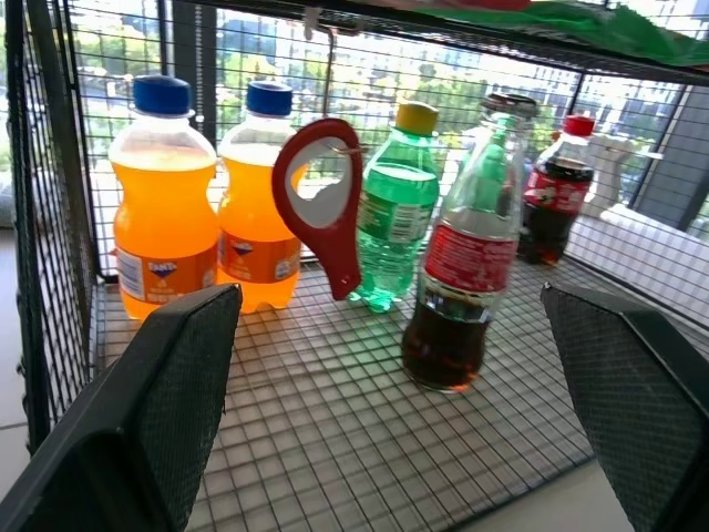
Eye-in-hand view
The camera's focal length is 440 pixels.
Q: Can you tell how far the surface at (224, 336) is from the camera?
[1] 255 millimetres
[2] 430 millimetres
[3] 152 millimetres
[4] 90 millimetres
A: 4
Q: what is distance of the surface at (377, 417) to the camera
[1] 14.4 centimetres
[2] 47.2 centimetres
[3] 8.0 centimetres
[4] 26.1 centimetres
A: 4
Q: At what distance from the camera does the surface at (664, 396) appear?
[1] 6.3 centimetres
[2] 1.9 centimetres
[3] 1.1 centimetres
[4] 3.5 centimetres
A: 1
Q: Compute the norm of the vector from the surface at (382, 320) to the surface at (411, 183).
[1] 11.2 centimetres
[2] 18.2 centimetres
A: 1
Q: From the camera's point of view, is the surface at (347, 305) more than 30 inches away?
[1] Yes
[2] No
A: 2
